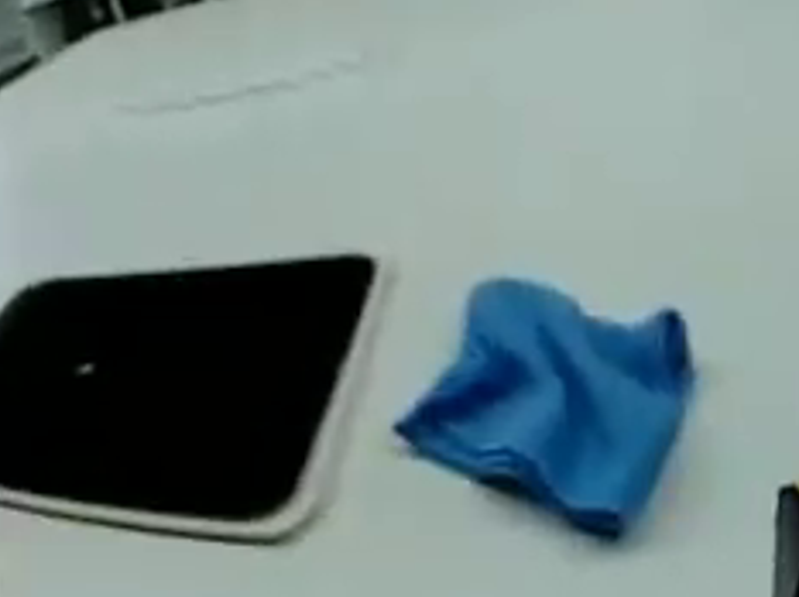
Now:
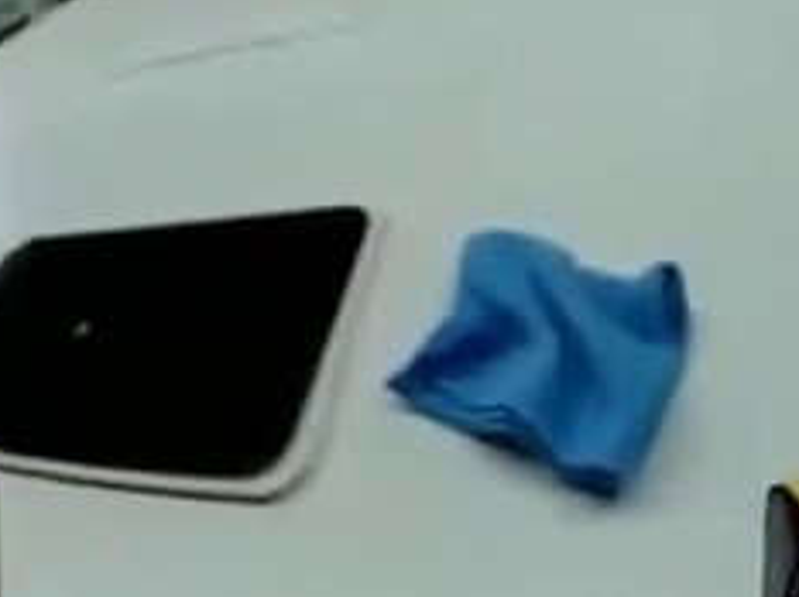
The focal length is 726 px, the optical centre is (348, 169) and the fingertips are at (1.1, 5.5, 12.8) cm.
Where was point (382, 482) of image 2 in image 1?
[389, 524]
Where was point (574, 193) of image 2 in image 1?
[578, 241]
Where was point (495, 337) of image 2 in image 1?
[500, 384]
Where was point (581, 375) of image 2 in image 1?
[585, 420]
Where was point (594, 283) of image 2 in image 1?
[599, 330]
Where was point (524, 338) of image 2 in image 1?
[529, 384]
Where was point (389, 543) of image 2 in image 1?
[395, 584]
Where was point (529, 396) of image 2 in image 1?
[535, 440]
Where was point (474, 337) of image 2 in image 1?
[480, 384]
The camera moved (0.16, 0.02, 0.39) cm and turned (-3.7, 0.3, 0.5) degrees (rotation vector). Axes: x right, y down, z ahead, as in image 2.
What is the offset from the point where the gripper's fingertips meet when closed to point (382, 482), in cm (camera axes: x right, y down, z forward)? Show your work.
Same point in image 1: (389, 524)
Lens distortion: too large to triangulate
Depth ≈ 20.1 cm
Right of the camera ≈ 1.0 cm
Down from the camera ≈ 9.3 cm
From the fingertips = (right, down, depth) - fingertips = (1.0, 9.3, 20.1) - (1.1, 5.5, 12.8) = (-0.1, 3.8, 7.3) cm
Between the fingers? no
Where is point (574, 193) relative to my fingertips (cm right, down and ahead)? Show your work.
Same point in image 1: (578, 241)
Lens distortion: small
Corrected for the turn = (578, 241) rotated by (3.7, -0.3, -0.5) degrees = (573, 192)
Disparity in x = 573 - 574 = -1 px, too small to triangulate
Depth ≈ 30.5 cm
Right of the camera ≈ 9.8 cm
Down from the camera ≈ 1.1 cm
From the fingertips = (right, down, depth) - fingertips = (9.8, 1.1, 30.5) - (1.1, 5.5, 12.8) = (8.7, -4.4, 17.7) cm
Between the fingers? no
